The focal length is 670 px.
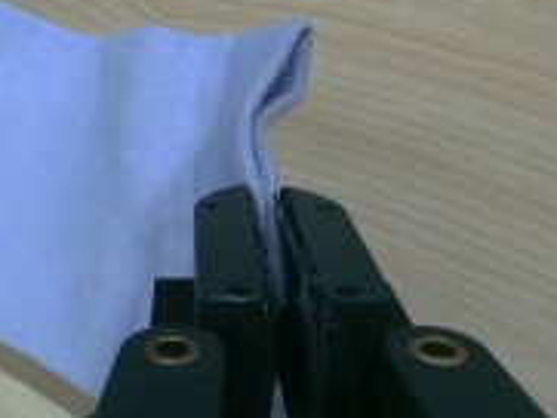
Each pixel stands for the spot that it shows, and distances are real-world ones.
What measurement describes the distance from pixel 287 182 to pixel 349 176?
0.058ft

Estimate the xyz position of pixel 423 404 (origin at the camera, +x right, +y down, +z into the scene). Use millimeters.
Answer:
(13, 18, 64)

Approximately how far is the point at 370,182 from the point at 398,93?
0.035 meters

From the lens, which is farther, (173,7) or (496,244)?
(173,7)

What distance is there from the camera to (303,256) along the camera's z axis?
8.8cm

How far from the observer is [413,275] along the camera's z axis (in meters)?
0.180

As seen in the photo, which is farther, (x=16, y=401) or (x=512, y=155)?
(x=512, y=155)

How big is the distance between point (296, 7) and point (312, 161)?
6.5 cm

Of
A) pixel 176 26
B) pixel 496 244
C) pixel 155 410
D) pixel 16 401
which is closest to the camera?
pixel 155 410

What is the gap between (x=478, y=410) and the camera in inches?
2.50

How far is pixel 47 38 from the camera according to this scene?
0.575 ft

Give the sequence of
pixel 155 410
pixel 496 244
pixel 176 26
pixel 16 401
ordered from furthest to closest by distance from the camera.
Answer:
pixel 176 26 → pixel 496 244 → pixel 16 401 → pixel 155 410

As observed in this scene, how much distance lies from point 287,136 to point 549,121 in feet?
0.251

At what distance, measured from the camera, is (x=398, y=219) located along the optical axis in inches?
7.44

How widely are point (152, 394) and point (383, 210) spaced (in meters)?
0.135

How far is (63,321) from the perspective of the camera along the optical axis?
160 mm

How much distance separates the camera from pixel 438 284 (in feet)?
0.587

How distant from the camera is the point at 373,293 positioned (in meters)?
0.078

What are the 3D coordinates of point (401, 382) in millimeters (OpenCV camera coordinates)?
(12, 17, 67)

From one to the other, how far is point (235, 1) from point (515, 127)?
0.337ft

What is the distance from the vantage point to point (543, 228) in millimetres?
187

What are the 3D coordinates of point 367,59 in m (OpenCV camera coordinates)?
(0.028, -0.048, 0.219)

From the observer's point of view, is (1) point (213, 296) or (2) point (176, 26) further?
(2) point (176, 26)
